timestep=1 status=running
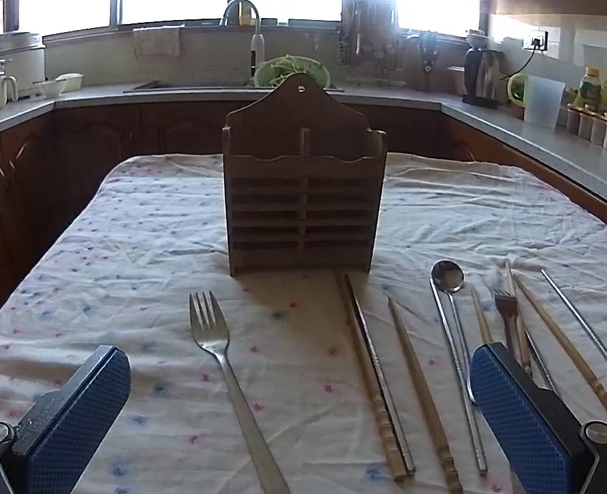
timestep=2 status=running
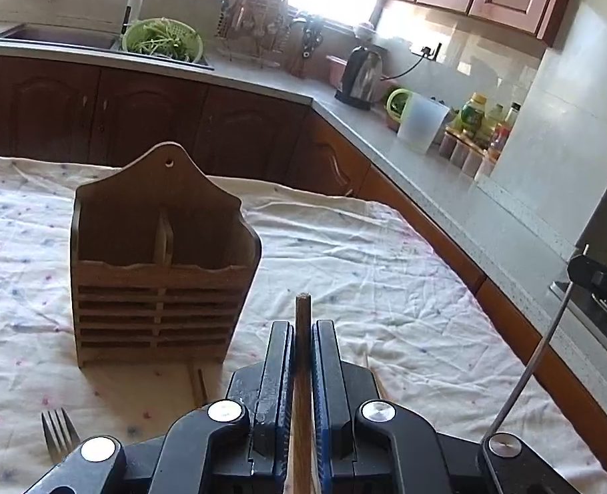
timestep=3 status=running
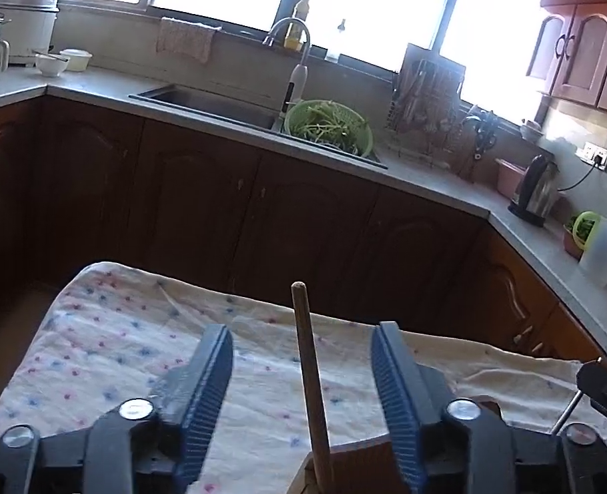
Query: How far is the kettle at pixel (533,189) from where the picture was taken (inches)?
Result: 47.6 inches
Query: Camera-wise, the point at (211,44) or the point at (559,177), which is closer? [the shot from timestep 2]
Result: the point at (559,177)
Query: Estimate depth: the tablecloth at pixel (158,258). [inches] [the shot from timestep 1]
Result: 16.1 inches
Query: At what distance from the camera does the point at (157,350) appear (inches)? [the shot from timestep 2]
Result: 13.3 inches
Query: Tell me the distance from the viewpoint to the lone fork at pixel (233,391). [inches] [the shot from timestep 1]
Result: 10.2 inches
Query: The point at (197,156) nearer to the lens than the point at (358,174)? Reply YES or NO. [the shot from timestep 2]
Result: NO
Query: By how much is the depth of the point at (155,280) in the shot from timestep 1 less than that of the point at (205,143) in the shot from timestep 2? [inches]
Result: 37.7 inches
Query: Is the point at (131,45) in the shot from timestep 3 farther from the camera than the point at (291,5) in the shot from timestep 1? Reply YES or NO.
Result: NO
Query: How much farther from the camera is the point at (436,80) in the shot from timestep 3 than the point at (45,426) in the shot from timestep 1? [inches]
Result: 51.4 inches
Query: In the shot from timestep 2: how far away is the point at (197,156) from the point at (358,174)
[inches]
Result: 23.1 inches
